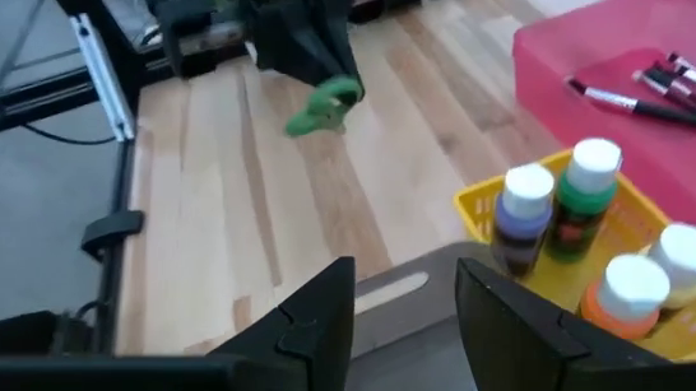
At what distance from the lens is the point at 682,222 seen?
263mm

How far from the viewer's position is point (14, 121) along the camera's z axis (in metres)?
0.588

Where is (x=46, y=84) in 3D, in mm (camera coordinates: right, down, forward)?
(-429, -158, 610)

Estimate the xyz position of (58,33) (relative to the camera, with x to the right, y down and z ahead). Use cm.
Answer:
(-203.7, -113.9, 301.5)

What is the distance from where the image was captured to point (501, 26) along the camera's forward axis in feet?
1.711

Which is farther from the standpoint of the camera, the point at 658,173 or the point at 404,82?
the point at 404,82

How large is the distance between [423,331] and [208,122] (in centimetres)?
35.9

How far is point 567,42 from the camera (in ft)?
1.357

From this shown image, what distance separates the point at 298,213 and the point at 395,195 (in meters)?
0.092

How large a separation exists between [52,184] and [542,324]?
2.402 m

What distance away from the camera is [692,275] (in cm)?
18.9

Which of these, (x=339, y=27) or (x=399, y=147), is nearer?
(x=339, y=27)

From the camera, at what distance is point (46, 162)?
212.5 centimetres

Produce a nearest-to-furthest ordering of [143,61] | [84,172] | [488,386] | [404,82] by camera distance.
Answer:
[488,386], [404,82], [143,61], [84,172]

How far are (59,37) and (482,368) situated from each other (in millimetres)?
3695

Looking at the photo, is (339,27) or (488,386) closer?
(488,386)

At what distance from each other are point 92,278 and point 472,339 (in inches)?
15.98

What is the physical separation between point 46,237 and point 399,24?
6.033 feet

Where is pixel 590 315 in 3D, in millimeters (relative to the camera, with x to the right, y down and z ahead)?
(127, 63, 209)

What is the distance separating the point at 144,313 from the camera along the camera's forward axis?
0.353 metres

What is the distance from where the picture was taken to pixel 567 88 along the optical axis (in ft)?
1.090

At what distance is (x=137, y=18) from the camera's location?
0.605 m

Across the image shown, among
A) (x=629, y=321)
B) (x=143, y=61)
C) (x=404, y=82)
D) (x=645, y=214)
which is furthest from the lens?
(x=143, y=61)
